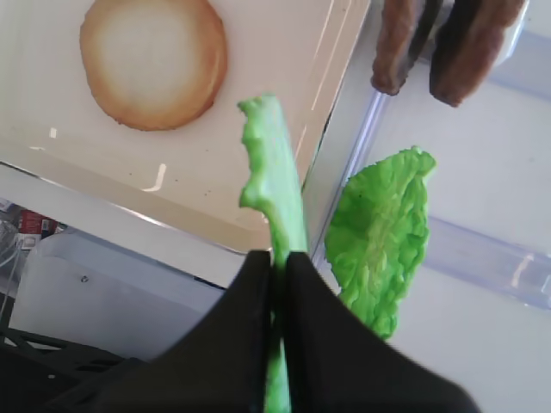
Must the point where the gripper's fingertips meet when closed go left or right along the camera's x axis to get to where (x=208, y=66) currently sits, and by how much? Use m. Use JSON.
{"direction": "left", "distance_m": 0.044}

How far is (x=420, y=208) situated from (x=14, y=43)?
0.30m

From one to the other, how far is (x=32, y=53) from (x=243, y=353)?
313 mm

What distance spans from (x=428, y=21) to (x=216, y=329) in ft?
0.61

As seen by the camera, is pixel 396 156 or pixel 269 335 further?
pixel 396 156

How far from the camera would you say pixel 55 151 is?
311 millimetres

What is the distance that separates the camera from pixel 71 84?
0.30 meters

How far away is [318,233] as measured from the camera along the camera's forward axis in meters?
0.29

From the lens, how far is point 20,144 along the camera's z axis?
1.028 ft

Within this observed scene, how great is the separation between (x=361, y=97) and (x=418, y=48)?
0.07 metres

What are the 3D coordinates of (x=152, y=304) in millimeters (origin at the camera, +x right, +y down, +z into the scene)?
(-165, 147, 556)

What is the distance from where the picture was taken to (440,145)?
0.28 meters

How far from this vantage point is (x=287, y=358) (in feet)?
0.35

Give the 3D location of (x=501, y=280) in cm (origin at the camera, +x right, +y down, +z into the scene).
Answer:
(14.9, 5.9, 28.3)

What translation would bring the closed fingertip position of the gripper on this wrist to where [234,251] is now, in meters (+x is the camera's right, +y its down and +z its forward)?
(-0.028, 0.014, 0.155)

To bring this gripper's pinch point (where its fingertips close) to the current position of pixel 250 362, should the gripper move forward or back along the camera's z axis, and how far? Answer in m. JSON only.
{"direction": "back", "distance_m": 0.057}

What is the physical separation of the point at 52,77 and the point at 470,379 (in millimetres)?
363

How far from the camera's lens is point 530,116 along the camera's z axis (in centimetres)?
26.6

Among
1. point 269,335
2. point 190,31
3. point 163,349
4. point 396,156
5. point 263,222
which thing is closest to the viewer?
point 269,335

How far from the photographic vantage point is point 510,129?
10.56 inches

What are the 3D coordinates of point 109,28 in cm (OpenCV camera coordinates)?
(-10.9, -10.7, 27.5)

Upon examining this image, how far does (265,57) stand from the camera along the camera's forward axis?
27.9 centimetres

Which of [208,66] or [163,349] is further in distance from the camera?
[163,349]

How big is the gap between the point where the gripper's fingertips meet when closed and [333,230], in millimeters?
161

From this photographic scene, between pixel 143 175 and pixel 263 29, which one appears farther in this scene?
pixel 143 175

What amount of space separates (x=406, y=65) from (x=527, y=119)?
107 millimetres

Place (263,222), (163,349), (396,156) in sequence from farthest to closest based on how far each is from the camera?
1. (163,349)
2. (263,222)
3. (396,156)
